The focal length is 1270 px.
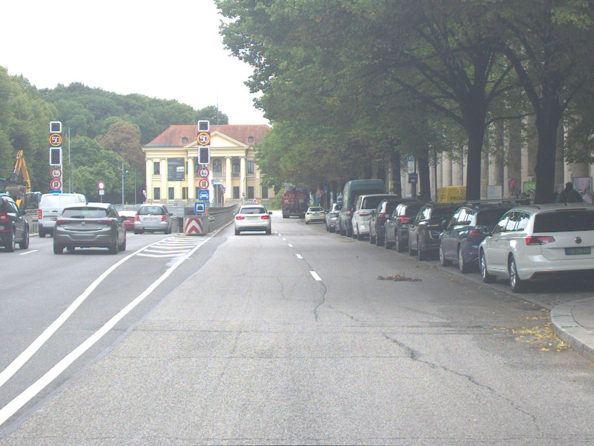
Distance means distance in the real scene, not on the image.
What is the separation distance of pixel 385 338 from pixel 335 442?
6.25 metres

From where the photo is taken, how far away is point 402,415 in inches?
355

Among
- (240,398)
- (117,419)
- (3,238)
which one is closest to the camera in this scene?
(117,419)

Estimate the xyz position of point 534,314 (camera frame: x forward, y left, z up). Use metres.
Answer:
(17.38, -3.24, -1.24)

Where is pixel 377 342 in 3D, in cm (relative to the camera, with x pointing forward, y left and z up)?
(1375, -87, -128)

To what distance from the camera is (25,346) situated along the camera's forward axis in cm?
1289

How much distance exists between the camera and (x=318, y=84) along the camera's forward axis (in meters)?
32.4

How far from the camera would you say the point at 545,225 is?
2077cm

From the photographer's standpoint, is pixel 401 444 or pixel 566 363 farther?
pixel 566 363

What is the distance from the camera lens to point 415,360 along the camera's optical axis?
40.1ft

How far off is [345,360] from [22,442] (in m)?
4.81

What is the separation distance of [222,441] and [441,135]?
146 feet

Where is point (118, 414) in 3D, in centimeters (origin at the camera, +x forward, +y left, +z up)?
(898, 126, -134)

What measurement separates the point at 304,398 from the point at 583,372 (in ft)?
9.58

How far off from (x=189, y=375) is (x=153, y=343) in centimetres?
225

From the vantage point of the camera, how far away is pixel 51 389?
10085 millimetres

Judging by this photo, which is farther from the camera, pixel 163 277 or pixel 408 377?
pixel 163 277

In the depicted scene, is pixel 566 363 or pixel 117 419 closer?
pixel 117 419

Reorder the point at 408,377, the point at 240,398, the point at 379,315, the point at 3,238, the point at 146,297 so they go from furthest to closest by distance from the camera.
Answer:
the point at 3,238
the point at 146,297
the point at 379,315
the point at 408,377
the point at 240,398

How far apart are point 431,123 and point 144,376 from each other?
4074 centimetres

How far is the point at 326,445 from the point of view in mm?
7952

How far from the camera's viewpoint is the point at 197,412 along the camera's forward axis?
8950mm

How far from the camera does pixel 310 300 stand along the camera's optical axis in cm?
1944
